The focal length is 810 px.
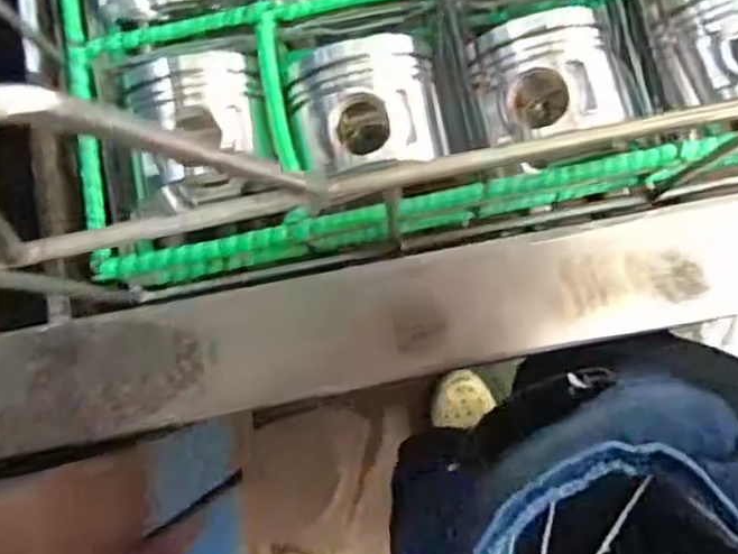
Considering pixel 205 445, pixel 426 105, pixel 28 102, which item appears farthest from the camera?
pixel 205 445

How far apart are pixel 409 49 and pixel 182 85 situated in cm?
16.1

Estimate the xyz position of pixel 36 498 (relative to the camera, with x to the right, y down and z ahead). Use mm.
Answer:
(-218, 142, 564)

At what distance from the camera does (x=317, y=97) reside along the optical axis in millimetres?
542

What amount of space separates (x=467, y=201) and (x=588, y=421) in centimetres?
20.9

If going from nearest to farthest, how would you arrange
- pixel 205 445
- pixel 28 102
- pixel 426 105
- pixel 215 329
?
pixel 28 102 < pixel 426 105 < pixel 215 329 < pixel 205 445

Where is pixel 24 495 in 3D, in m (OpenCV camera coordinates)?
(-0.223, 0.139, 0.557)

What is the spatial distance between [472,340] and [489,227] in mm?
104

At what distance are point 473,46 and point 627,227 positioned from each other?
18.0 cm

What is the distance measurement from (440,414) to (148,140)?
104.3 cm

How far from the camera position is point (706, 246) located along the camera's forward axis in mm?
578

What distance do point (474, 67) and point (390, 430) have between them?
0.855 m

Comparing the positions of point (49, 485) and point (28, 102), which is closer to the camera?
point (28, 102)

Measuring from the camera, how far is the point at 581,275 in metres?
0.594

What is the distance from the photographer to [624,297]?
58.4cm

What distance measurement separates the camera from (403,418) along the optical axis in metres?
1.325

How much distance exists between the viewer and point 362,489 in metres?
1.264

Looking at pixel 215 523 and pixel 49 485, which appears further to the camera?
pixel 215 523

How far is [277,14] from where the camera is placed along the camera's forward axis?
0.548 m

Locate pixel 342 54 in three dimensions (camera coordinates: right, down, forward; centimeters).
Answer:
(-1.8, -15.3, 53.7)

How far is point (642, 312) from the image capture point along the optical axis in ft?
1.900

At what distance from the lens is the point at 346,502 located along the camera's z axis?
1242 millimetres
